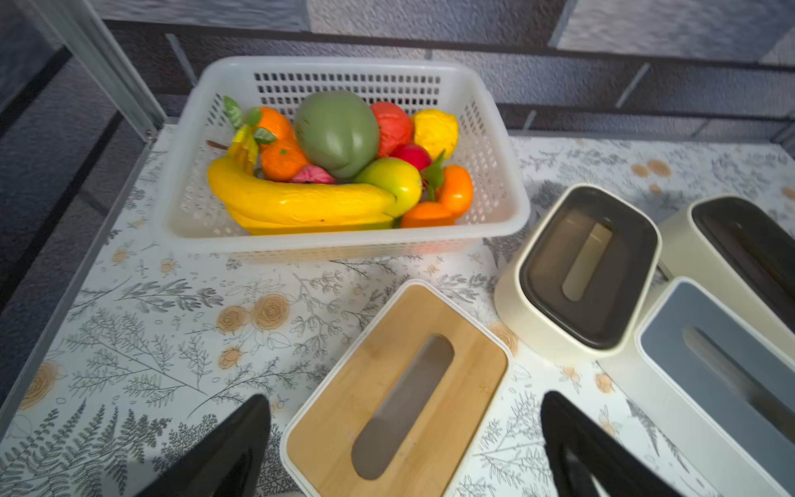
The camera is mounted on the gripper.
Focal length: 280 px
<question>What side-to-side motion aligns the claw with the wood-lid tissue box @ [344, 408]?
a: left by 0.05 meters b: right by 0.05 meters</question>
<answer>a: left by 0.05 meters</answer>
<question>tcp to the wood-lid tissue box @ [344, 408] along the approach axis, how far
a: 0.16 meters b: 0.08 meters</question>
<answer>b: 0.08 meters</answer>
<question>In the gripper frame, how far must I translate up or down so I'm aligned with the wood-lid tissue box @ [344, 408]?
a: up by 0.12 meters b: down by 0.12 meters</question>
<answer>b: down by 0.12 meters</answer>
